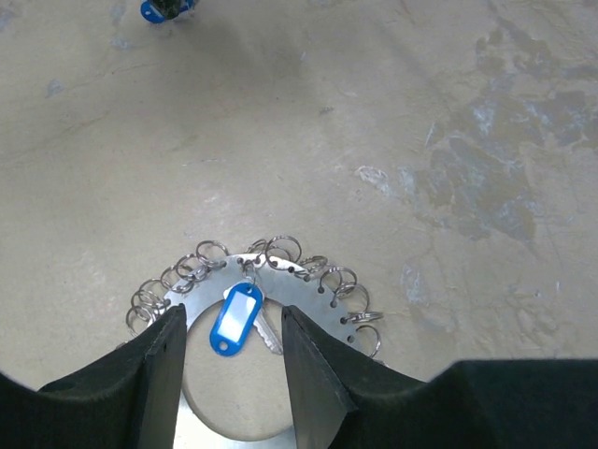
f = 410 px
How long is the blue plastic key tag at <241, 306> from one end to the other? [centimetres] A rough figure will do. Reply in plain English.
Taking its longest dimension, the blue plastic key tag at <241, 306> measures about 5 centimetres.
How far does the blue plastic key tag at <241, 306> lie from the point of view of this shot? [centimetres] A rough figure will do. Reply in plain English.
The image puts the blue plastic key tag at <241, 306> at a depth of 26 centimetres.
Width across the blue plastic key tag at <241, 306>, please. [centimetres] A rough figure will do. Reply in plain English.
The span of the blue plastic key tag at <241, 306> from edge to edge is 2 centimetres.
